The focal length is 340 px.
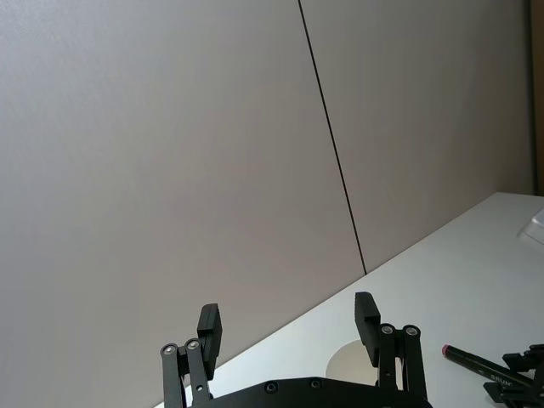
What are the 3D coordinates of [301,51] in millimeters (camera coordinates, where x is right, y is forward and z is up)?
(43, 517, 229)

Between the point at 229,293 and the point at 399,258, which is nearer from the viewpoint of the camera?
the point at 229,293

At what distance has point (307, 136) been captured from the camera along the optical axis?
0.540 metres

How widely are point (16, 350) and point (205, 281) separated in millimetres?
236

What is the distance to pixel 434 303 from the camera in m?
0.509

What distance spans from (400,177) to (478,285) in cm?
22.9

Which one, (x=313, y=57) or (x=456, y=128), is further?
(x=456, y=128)

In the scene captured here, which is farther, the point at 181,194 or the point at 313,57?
the point at 313,57

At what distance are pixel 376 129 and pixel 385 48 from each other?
14.2 cm

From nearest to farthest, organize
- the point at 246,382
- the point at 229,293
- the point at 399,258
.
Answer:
the point at 246,382 < the point at 229,293 < the point at 399,258

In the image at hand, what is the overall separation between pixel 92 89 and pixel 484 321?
23.13 inches

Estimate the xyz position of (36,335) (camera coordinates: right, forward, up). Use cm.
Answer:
(-28.9, 40.5, -16.6)

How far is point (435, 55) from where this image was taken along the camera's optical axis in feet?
2.113

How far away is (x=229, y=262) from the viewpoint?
0.507 meters

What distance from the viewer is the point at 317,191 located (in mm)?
561

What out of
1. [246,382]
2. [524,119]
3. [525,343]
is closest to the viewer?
[525,343]

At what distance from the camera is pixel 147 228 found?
44.7 centimetres

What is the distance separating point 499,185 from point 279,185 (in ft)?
1.948

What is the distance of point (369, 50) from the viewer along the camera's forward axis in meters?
0.572

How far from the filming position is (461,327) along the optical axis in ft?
1.481

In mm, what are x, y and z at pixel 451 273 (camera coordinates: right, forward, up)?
(304, 568, -127)

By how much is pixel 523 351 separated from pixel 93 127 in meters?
0.579

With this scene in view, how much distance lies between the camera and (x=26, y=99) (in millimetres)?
372
